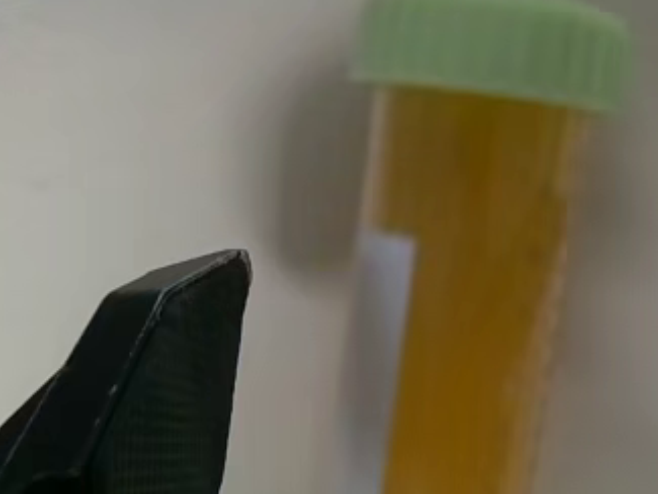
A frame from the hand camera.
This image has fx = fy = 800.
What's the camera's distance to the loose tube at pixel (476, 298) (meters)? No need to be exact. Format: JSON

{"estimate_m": 0.09}

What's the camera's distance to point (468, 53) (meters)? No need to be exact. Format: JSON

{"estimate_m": 0.09}

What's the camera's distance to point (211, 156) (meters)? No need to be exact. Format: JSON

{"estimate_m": 0.13}

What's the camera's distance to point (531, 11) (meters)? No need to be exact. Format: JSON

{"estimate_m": 0.09}

